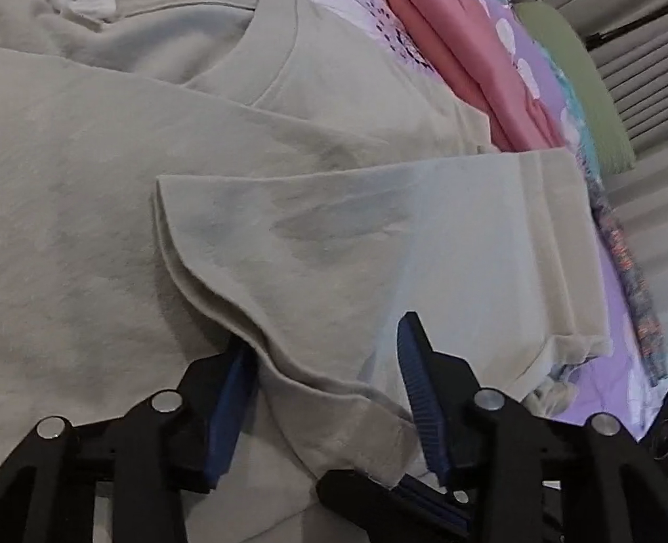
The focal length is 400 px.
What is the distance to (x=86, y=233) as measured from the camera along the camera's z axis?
0.082m

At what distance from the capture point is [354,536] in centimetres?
10.7

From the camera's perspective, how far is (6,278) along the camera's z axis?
6.7 centimetres

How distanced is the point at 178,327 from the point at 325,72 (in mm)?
119

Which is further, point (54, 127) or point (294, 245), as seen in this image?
point (294, 245)

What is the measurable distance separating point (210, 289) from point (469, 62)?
0.270 meters

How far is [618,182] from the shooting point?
945 mm

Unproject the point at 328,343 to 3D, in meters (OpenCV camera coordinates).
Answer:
(-0.002, 0.020, 0.111)

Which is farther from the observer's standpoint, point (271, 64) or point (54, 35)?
point (271, 64)

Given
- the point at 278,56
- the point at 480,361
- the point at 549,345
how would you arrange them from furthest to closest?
the point at 549,345, the point at 480,361, the point at 278,56

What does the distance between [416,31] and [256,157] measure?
24.1 centimetres

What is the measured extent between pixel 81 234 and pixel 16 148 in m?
0.029

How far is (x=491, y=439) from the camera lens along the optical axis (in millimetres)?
66

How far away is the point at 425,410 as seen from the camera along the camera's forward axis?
8.6 cm

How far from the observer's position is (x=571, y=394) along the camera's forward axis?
0.212 m

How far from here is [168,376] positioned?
8.8 cm

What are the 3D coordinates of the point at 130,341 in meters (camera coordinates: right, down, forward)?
(-0.047, 0.017, 0.084)

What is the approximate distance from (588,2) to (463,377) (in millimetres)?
1406

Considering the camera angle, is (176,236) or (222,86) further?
(222,86)

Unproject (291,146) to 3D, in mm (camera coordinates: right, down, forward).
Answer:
(-14, -40, 125)

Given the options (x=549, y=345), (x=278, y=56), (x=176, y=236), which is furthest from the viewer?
(x=549, y=345)

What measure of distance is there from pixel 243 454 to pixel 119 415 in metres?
0.033

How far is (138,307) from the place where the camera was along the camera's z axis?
0.288 ft
